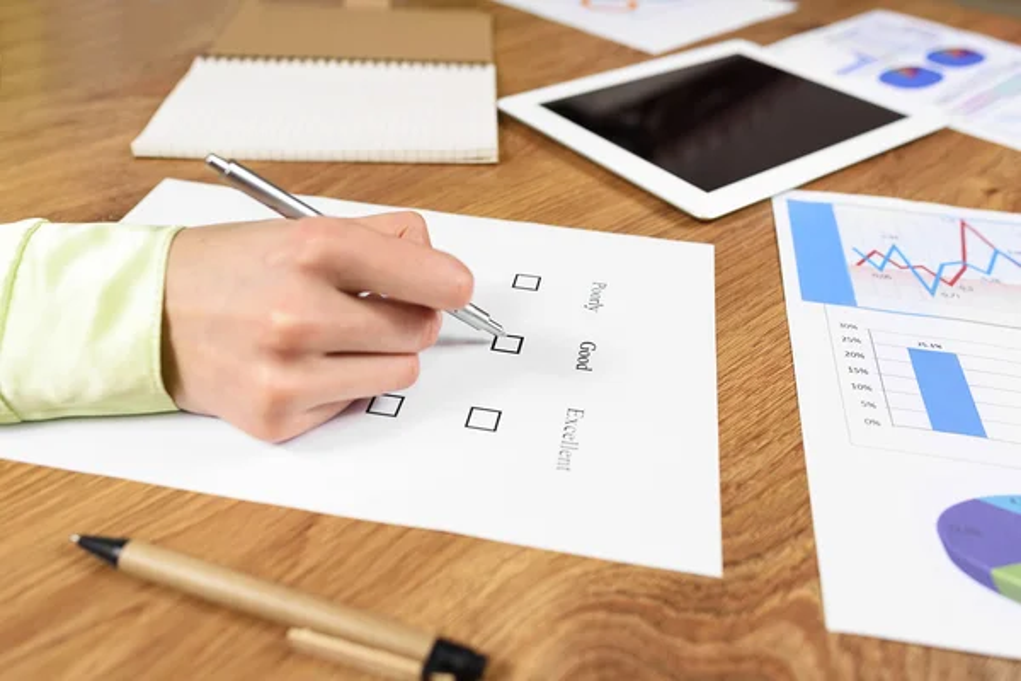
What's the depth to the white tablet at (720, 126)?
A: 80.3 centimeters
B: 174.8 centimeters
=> A
